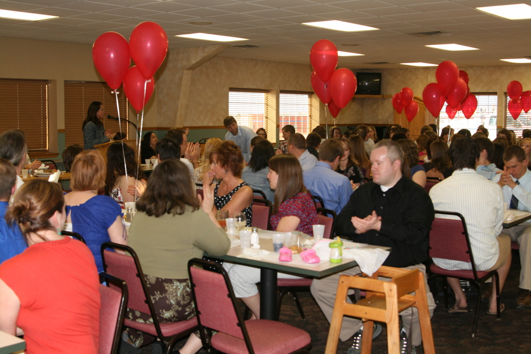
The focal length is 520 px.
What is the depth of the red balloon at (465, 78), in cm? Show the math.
Edge pixels: (459, 69), (467, 85)
True size ≈ 36.4 cm
Size in pixels = √((467 − 459)² + (85 − 69)²) = 18 px
Depth = focal length × true size / size in pixels = 520 × 36.4 / 18 = 1051.6 cm
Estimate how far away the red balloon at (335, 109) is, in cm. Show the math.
Edge pixels: (328, 103), (338, 114)
True size ≈ 27.6 cm
Size in pixels = √((338 − 328)² + (114 − 103)²) = 15 px
Depth = focal length × true size / size in pixels = 520 × 27.6 / 15 = 956.8 cm
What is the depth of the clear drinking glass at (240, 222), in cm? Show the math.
Edge pixels: (239, 212), (239, 230)
True size ≈ 12.0 cm
Size in pixels = 230 − 212 = 18 px
Depth = focal length × true size / size in pixels = 520 × 12.0 / 18 = 346.7 cm
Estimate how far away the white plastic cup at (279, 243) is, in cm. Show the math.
Edge pixels: (277, 233), (277, 252)
True size ≈ 10.6 cm
Size in pixels = 252 − 233 = 19 px
Depth = focal length × true size / size in pixels = 520 × 10.6 / 19 = 290.1 cm
